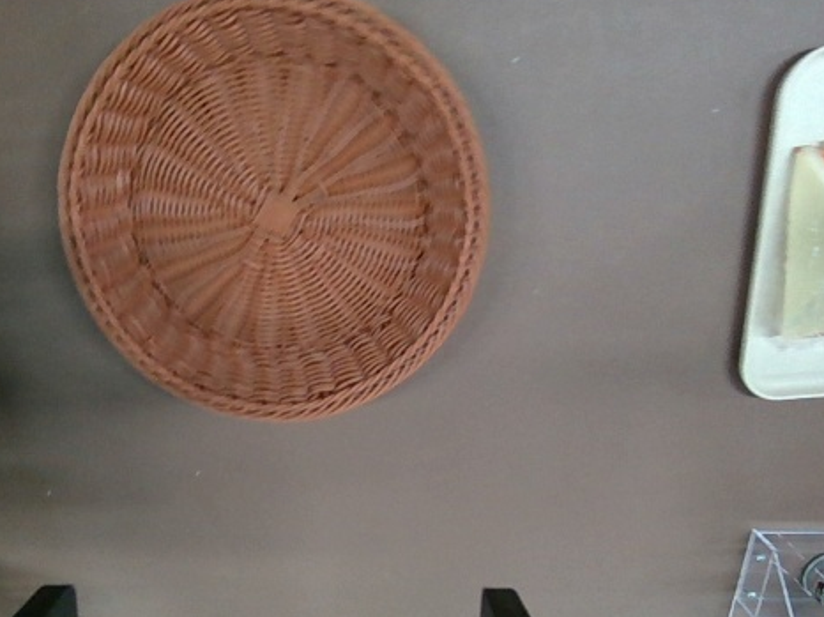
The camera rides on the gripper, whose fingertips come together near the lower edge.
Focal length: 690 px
> If we only count the gripper's forward direction, how far is the basket at 274,225 from the fingertips? Answer in millimetres. No need to be exact. Answer in JSON.
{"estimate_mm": 368}
> up or down in the picture so the gripper points at the basket at 274,225
Answer in JSON.
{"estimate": "up"}
> If you want to line up with the basket at 274,225, is it a left or a right move? Answer in JSON.
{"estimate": "left"}
